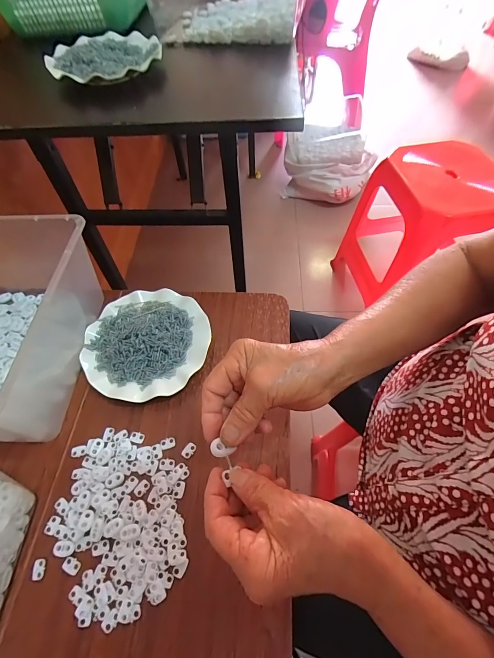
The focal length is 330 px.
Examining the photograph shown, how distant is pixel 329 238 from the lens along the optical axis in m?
1.494

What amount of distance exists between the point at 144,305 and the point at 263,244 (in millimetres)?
1576

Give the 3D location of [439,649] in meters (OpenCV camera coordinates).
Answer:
(0.108, 0.179, 0.186)

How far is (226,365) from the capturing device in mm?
272

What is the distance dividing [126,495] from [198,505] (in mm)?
87

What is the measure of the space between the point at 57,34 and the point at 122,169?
2.490 feet

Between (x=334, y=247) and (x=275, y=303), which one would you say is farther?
(x=334, y=247)

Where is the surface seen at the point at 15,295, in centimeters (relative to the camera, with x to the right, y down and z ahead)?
(-40.1, -5.8, 57.5)

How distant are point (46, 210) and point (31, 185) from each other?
2.64 inches

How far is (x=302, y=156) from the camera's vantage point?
4.754 ft

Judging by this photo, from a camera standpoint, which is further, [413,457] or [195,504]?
[195,504]

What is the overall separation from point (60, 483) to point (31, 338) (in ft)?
0.779

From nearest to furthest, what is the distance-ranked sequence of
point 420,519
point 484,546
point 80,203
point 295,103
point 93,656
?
point 484,546, point 420,519, point 93,656, point 295,103, point 80,203

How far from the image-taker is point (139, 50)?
0.586m

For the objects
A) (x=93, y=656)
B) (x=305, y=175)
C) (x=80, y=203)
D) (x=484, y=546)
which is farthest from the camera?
(x=305, y=175)

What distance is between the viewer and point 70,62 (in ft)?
1.723

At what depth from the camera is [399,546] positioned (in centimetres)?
28.8

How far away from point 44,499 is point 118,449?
0.098m

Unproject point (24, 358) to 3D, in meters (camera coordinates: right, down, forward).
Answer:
(-0.337, 0.045, 0.502)

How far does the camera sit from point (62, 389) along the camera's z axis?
47.0 centimetres

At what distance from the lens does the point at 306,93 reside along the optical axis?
2.336 meters

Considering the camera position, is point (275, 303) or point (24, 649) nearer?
point (24, 649)

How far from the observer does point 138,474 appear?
40.8 centimetres
